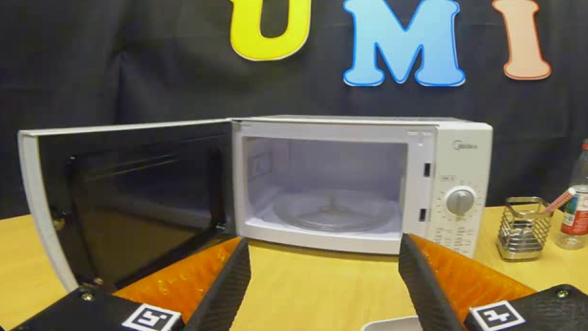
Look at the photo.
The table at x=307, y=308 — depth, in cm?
33 centimetres
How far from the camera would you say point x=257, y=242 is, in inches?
20 inches
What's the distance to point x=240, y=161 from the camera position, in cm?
48 centimetres
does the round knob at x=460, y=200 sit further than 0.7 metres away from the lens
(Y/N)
N
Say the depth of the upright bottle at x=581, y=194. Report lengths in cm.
33 centimetres
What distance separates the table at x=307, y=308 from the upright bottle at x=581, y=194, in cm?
44 centimetres
